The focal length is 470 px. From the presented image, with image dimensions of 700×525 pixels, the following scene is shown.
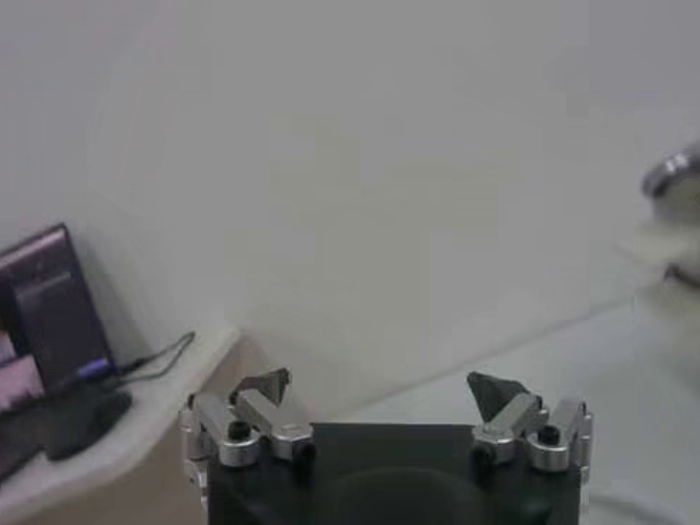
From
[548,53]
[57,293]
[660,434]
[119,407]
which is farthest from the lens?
[57,293]

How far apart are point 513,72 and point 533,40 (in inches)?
1.84

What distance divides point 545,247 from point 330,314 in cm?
33.4

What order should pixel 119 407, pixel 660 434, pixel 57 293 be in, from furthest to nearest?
1. pixel 57 293
2. pixel 119 407
3. pixel 660 434

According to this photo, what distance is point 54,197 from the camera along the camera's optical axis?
71.7cm

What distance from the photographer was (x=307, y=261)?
707 mm

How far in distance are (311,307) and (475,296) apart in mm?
248

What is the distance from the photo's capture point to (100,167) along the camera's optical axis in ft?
2.304

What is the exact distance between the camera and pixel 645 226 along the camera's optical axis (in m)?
0.394

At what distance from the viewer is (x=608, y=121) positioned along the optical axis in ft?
2.097

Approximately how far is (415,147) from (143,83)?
0.397 metres

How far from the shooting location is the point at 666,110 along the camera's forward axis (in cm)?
63.2

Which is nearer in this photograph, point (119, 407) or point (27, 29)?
point (119, 407)

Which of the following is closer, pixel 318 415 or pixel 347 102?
pixel 347 102

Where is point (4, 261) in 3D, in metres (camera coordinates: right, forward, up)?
(-0.521, 0.717, 0.001)

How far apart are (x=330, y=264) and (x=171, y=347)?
0.929 feet

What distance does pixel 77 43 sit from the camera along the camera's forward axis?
2.181ft

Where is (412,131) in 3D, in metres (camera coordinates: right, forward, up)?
(0.089, 0.659, 0.183)

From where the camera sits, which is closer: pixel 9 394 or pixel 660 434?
pixel 660 434

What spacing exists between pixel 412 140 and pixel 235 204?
0.274 metres

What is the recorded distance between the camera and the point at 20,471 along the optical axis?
49.4cm

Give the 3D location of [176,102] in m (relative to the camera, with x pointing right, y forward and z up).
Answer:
(-0.248, 0.674, 0.228)

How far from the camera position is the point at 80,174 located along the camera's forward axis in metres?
0.706
